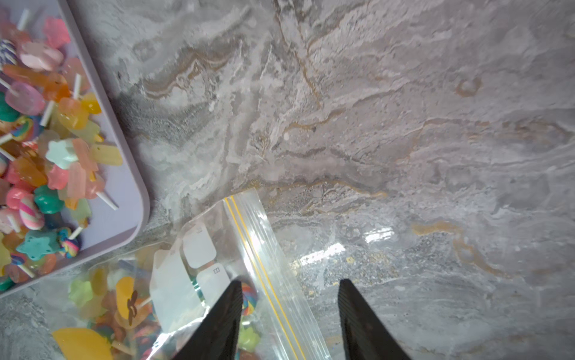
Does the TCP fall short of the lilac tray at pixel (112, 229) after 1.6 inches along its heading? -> Yes
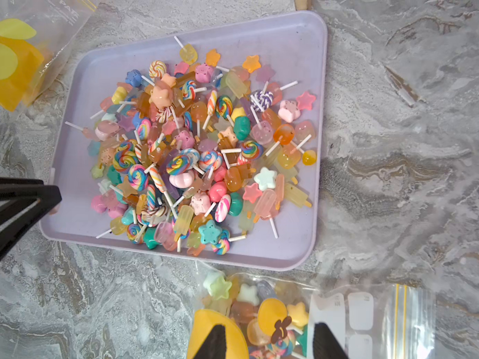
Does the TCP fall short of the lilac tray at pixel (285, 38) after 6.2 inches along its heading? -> Yes
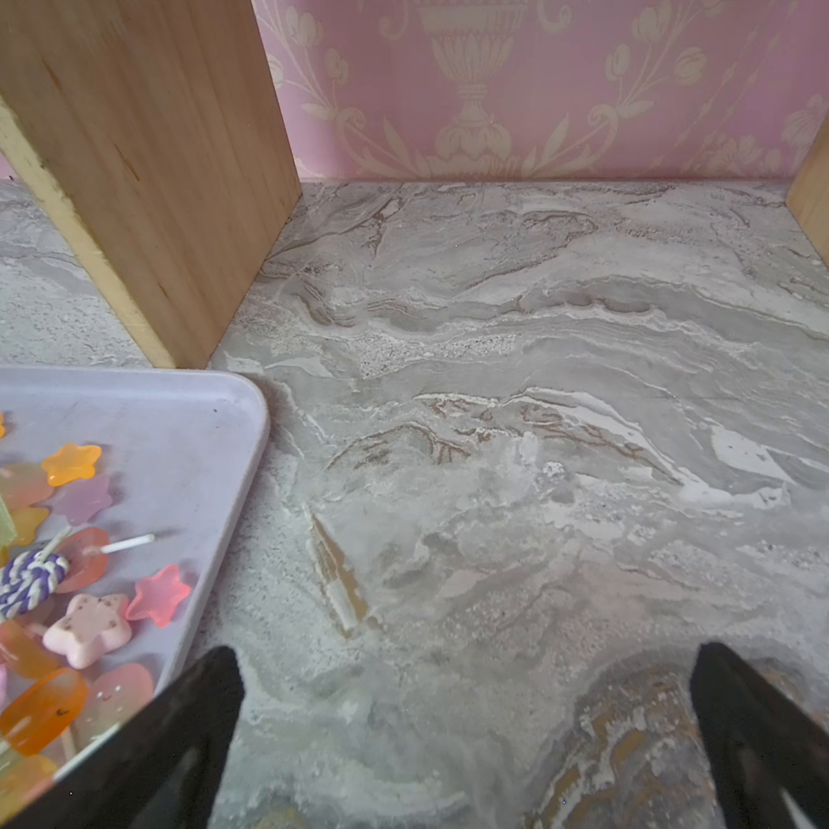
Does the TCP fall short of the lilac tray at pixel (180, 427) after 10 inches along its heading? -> No
